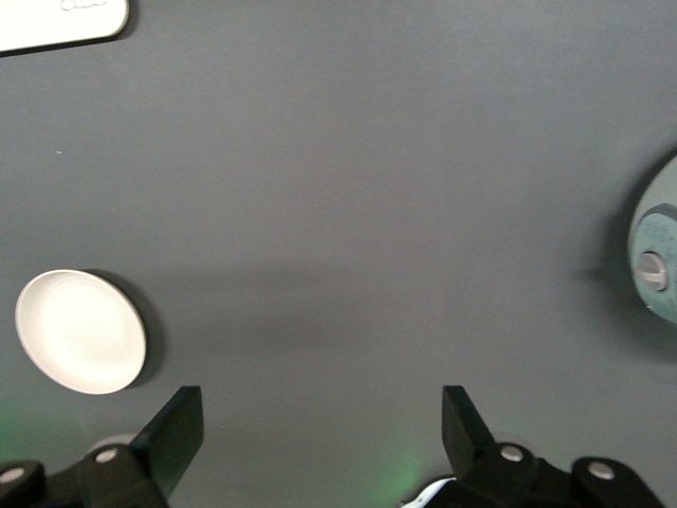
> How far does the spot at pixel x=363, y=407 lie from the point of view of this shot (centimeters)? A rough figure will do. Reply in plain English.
Seen from the camera, the spot at pixel x=363, y=407 lies at a depth of 60 centimeters.
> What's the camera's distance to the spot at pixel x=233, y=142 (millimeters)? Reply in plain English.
The spot at pixel x=233, y=142 is at a depth of 509 millimeters.
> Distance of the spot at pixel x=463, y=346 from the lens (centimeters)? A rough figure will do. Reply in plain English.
The distance from the camera to the spot at pixel x=463, y=346 is 55 centimeters.
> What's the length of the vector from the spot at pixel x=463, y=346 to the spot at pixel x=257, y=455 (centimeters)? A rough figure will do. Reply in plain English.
The distance of the spot at pixel x=463, y=346 from the spot at pixel x=257, y=455 is about 37 centimeters.
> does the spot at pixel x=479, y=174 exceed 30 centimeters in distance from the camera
Yes
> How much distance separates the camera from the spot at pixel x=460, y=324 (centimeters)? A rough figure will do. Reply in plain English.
The z-distance from the camera to the spot at pixel x=460, y=324 is 54 centimeters.
